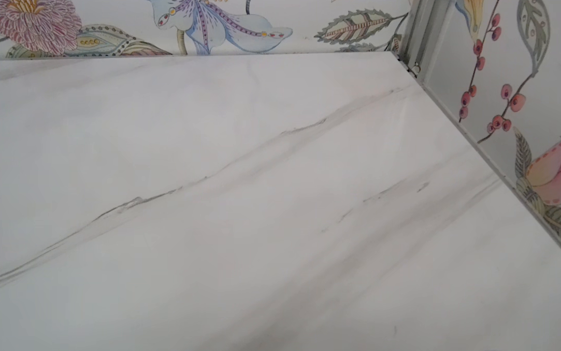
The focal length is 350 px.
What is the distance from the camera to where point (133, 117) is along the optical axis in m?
0.318

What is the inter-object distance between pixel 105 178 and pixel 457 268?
254mm

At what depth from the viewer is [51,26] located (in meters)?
0.408

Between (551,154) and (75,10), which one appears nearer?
(551,154)

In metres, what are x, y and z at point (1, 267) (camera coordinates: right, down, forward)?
(-0.161, 0.050, 0.203)

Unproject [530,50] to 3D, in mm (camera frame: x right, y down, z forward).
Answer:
(245, -114, 337)

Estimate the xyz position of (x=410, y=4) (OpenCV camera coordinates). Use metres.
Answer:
(0.173, -0.211, 0.464)

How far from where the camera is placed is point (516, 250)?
0.234 meters

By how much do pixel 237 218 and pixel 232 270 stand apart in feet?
0.132

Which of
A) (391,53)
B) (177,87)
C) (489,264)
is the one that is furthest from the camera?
(391,53)

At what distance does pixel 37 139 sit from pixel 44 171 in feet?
0.138

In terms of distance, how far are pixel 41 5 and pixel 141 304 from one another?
1.195ft

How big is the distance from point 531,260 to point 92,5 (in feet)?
1.569

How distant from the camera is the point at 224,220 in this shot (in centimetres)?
23.9

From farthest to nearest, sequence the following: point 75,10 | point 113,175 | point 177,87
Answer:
point 75,10 > point 177,87 > point 113,175

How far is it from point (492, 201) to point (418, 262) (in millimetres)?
94

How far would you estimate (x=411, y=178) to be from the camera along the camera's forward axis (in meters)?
0.282

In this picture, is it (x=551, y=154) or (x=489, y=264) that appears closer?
(x=489, y=264)

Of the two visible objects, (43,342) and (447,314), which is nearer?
(43,342)

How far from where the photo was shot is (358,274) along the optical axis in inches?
8.46

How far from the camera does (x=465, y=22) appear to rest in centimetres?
42.3

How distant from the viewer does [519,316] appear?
0.199 metres

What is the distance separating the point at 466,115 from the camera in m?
0.427
